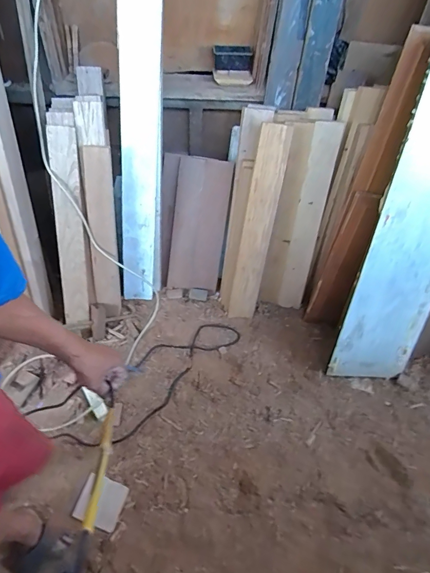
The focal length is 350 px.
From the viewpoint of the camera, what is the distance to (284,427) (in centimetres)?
128.1

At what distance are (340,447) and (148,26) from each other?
4.843ft

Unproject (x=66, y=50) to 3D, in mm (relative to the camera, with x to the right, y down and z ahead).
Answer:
(-520, -828, 1135)

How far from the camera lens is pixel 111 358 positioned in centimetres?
63.3

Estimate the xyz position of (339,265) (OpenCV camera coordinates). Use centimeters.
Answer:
(48.4, -9.1, 140.0)

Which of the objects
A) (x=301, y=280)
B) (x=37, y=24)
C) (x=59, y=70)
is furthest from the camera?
(x=301, y=280)

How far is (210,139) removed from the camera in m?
1.47

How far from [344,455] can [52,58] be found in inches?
66.83

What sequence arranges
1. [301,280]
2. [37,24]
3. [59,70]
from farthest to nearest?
1. [301,280]
2. [59,70]
3. [37,24]

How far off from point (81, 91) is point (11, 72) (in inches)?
10.27

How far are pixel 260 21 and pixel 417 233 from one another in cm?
82.9

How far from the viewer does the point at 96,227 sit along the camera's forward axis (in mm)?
1230

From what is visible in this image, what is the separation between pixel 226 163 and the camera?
4.460 feet

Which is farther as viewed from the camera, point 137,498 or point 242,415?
point 242,415

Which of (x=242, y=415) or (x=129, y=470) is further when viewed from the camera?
(x=242, y=415)

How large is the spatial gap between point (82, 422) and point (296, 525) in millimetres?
739

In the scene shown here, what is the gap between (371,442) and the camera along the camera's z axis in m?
1.29

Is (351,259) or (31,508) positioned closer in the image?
(31,508)

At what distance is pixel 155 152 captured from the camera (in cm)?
117.3

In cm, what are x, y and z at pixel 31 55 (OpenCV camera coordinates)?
(-58.6, -73.9, 103.0)

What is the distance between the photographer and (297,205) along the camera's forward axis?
1327mm

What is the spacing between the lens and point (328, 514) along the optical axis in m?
1.15

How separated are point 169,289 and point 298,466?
836 millimetres
